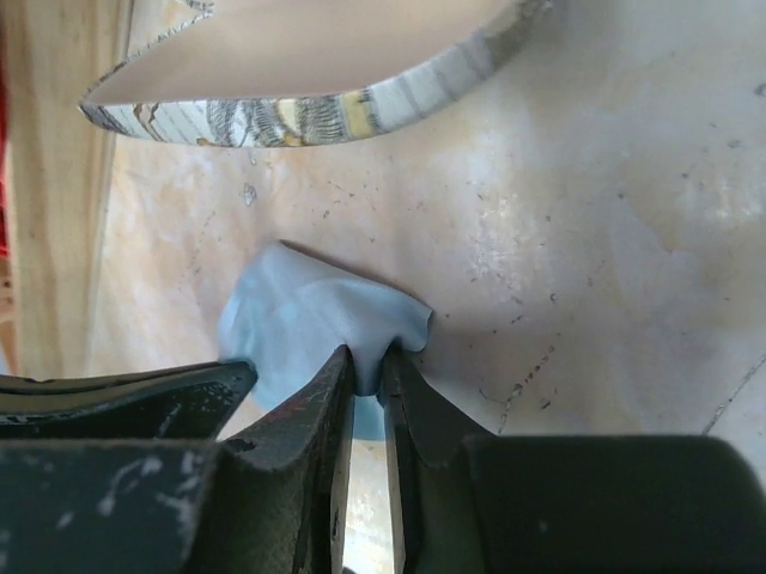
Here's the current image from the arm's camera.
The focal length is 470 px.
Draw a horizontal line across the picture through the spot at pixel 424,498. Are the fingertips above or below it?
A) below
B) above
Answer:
B
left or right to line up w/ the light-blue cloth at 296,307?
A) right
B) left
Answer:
B
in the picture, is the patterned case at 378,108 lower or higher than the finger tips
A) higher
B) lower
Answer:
A
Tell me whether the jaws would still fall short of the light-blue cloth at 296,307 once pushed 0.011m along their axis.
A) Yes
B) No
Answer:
A
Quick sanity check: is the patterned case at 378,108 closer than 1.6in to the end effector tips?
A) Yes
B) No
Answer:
B
